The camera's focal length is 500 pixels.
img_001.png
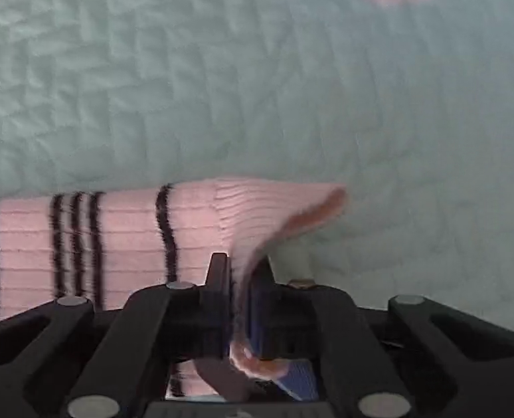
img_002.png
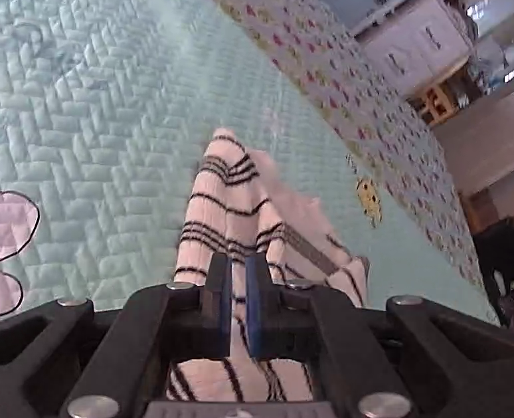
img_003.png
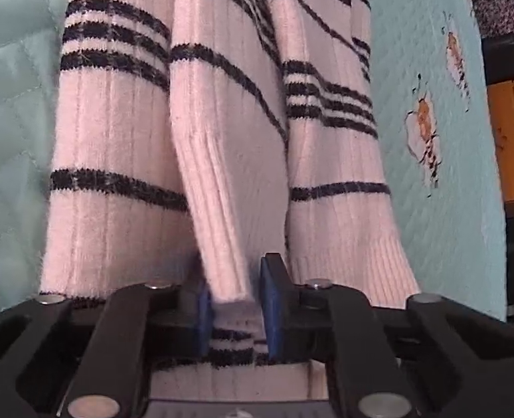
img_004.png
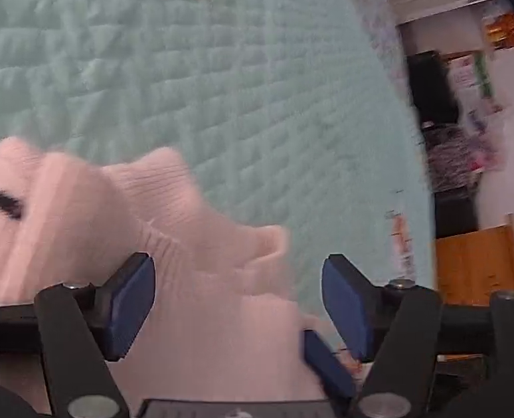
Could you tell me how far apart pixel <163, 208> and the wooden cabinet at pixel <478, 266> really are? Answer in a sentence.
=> They're about 150.4 centimetres apart.
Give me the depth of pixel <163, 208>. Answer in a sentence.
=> The camera is 20.0 centimetres from pixel <163, 208>.
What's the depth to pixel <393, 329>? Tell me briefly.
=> Roughly 8.8 centimetres.
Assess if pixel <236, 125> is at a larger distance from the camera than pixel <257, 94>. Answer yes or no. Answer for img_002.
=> No
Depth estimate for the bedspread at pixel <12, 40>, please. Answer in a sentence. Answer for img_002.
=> The depth is 36.8 centimetres.
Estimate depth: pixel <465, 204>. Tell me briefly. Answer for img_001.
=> 19.9 centimetres.
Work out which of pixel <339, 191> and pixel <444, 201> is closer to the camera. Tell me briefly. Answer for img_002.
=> pixel <339, 191>
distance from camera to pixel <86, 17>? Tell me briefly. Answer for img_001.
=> About 23.3 centimetres.
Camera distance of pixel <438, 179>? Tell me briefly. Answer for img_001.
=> Close to 20.2 centimetres.
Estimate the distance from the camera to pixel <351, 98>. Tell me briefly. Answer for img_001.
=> About 21.3 centimetres from the camera.
